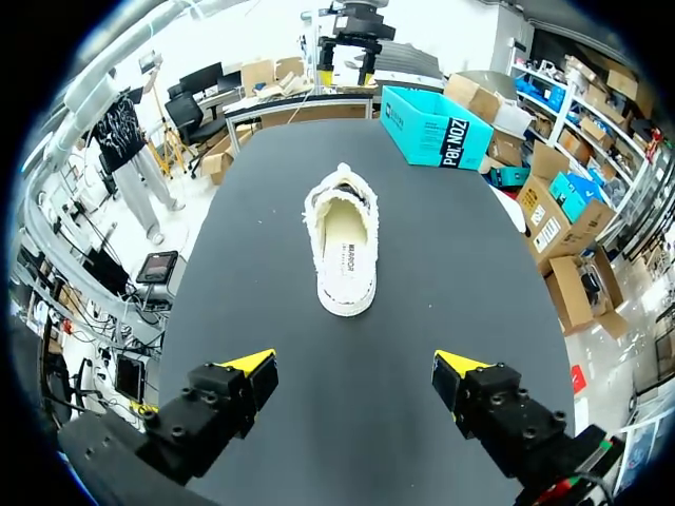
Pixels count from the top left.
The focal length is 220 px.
Operator: Give me the direct distance from the insole @ column 347, row 248 to point column 213, row 146.
Robot: 262.6 centimetres.
Operator: Looking at this photo, what's the depth of the insole @ column 347, row 248?
Robot: 31.1 centimetres.
Operator: Ranking point column 514, row 136 and point column 213, row 146 by distance from the camera, which comes out farther?
Robot: Point column 213, row 146.
Operator: Estimate the distance from the camera to point column 368, row 293.
Robot: 27.8 centimetres.
Operator: Which would the camera see as farther away: point column 366, row 373 or point column 336, row 320?
Robot: Point column 336, row 320.
Operator: Quick sanity check: point column 291, row 355 more than 17 centimetres out from the camera?
Robot: Yes.
